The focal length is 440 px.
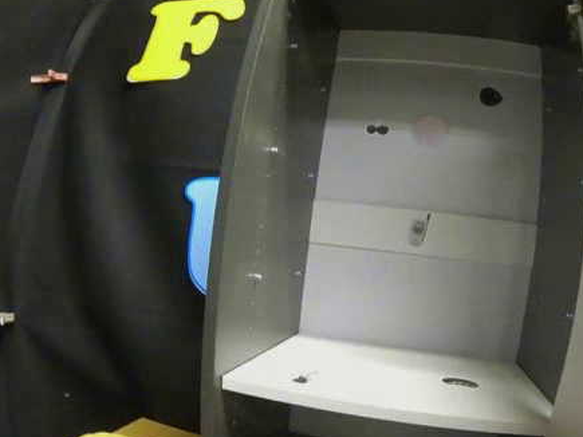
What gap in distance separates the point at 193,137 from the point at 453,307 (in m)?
0.65

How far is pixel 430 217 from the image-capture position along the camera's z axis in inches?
24.58

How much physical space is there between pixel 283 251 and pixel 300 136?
0.18m

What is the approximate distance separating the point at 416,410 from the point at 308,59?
52.4cm

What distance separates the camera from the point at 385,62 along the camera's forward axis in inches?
26.70

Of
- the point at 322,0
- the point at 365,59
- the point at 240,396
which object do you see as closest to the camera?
the point at 240,396

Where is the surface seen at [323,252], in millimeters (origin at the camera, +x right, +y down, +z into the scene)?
(50, 60, 668)

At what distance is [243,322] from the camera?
1.497 ft

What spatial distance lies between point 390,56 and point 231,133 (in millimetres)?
408

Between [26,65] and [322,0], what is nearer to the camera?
[322,0]

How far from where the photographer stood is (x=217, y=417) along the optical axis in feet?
1.33

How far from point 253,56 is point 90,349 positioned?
32.44 inches

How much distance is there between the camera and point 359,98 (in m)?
0.68

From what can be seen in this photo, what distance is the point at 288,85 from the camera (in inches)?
20.48

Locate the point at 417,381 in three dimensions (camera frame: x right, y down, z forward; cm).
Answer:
(14.3, 21.1, 44.3)

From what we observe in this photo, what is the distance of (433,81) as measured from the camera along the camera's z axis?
651 mm

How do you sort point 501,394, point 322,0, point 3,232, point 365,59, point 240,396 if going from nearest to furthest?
point 501,394 < point 240,396 < point 322,0 < point 365,59 < point 3,232

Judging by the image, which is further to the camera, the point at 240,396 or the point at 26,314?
the point at 26,314

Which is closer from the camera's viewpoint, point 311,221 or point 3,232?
point 311,221

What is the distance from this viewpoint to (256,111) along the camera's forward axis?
44.4cm

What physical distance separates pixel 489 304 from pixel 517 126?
32.5 centimetres

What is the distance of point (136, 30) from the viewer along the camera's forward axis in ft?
3.25

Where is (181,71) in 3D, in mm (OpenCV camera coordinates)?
(-261, -394, 933)
